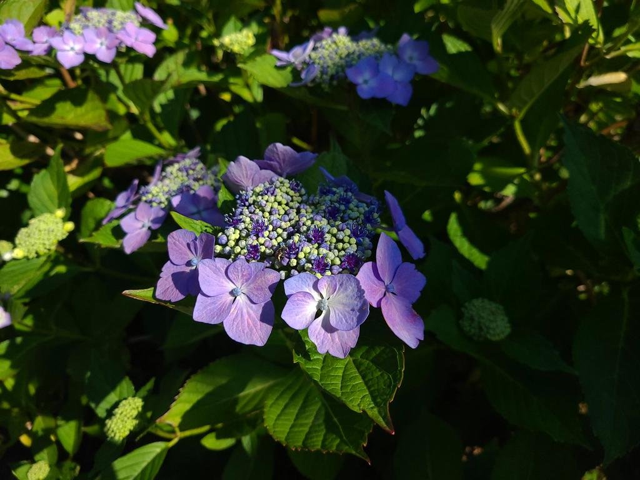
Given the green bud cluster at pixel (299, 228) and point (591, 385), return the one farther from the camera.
point (591, 385)
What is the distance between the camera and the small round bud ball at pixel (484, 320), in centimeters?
37.0
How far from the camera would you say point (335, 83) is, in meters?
0.413
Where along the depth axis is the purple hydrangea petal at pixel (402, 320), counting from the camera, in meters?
0.282
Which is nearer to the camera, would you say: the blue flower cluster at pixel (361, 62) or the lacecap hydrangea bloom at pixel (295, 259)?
lacecap hydrangea bloom
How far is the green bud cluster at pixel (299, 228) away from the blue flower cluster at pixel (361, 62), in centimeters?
15.3
